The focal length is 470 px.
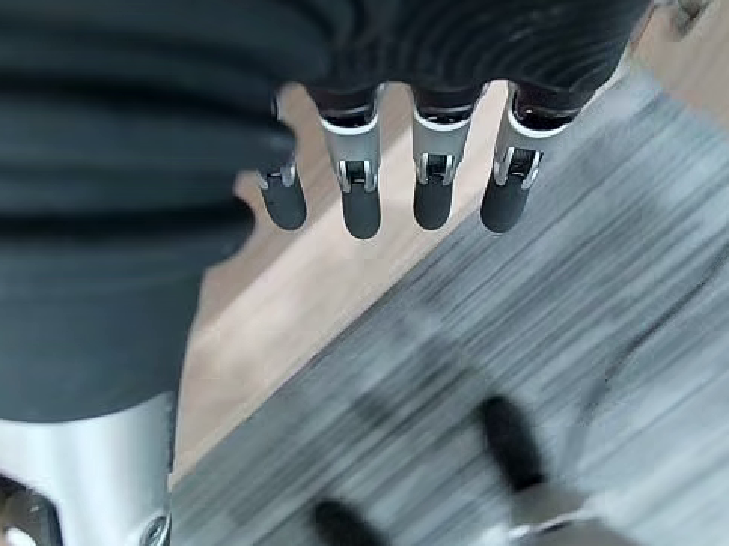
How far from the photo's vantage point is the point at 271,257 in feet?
1.933

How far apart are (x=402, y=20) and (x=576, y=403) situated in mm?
602

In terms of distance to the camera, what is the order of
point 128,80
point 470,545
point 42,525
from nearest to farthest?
point 128,80, point 42,525, point 470,545

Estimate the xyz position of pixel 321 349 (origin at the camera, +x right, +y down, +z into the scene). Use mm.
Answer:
(-59, 107, 635)

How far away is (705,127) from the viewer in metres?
0.603

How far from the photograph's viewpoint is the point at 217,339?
586mm

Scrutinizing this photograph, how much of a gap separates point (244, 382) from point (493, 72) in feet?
1.799

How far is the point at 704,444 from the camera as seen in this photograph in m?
0.550

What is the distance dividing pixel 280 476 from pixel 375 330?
24.4 cm

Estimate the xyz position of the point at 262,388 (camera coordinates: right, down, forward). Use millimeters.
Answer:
(-130, 149, 581)

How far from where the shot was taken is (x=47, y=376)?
0.187ft

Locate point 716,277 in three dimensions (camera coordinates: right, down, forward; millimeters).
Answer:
(412, 8, 576)

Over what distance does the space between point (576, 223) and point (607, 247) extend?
0.156 feet

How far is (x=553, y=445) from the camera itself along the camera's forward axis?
0.576 meters

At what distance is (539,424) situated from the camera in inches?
22.92

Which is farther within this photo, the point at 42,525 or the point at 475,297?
the point at 475,297

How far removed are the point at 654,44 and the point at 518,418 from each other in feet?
1.354

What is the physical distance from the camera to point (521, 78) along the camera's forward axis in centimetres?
9.2

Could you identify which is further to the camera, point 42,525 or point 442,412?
point 442,412

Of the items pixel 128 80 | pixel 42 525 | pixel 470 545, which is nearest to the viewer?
pixel 128 80

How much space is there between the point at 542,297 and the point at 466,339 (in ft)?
0.353

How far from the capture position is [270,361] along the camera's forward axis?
57.6cm

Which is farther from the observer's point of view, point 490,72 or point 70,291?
point 490,72
